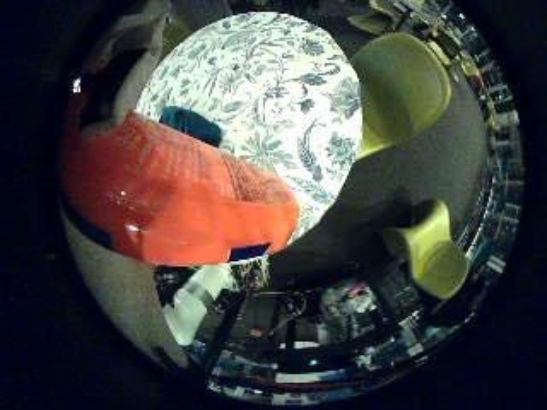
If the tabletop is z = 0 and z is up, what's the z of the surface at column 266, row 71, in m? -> 0.000
